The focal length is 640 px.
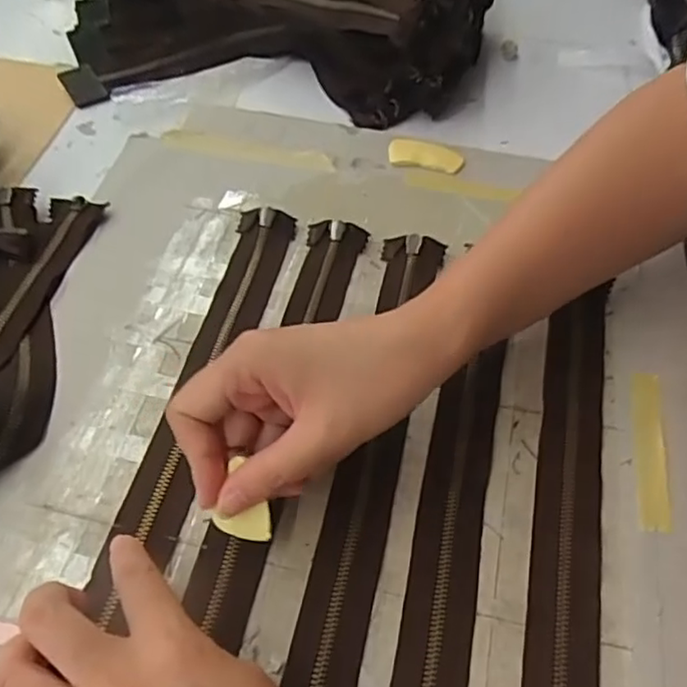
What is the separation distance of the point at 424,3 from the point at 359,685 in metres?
0.433

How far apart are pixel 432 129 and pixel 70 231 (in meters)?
0.274

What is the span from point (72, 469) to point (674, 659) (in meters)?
0.297

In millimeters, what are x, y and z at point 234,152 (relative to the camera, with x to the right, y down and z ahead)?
(-80, -134, 482)

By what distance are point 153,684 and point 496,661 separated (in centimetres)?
14.7

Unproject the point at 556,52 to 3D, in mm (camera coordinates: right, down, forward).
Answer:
(181, -242, 589)

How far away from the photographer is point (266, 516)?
0.925 feet

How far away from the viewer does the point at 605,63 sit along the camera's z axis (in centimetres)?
57.8

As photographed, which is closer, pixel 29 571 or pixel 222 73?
pixel 29 571

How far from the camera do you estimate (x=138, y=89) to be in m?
0.500

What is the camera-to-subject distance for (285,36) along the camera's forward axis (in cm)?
54.5

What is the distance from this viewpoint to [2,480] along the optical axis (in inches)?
12.17

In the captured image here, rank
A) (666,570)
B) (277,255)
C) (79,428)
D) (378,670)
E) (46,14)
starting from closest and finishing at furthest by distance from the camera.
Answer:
(378,670), (666,570), (79,428), (277,255), (46,14)

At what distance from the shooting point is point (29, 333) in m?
0.365

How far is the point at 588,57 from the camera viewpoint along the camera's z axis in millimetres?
581

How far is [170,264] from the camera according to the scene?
16.08 inches

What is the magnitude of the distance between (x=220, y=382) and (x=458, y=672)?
0.162 meters

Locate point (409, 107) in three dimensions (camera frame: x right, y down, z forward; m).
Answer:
(0.049, -0.175, 0.517)

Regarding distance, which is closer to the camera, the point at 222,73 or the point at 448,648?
the point at 448,648

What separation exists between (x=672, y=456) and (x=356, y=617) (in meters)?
0.187

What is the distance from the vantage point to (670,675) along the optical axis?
261 mm

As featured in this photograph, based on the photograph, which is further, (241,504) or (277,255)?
(277,255)

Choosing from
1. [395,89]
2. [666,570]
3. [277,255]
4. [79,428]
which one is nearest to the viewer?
[666,570]
